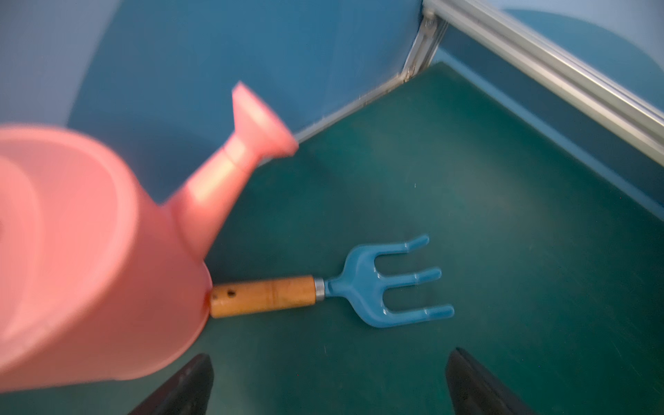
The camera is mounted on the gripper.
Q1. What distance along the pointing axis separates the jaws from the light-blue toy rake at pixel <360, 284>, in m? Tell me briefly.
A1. Roughly 0.099 metres.

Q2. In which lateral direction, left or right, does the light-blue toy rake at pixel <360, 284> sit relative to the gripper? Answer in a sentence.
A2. The answer is right.

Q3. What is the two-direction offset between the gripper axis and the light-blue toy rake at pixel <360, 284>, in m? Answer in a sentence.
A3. Move 0.031 metres to the right and 0.048 metres down.

